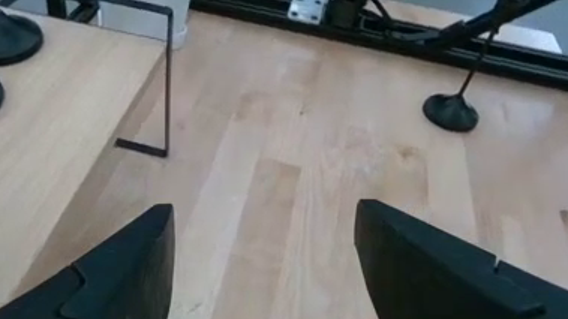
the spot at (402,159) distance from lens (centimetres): 59.1
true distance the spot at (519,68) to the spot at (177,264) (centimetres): 59.4
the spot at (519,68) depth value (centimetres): 76.0
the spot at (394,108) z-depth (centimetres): 65.9
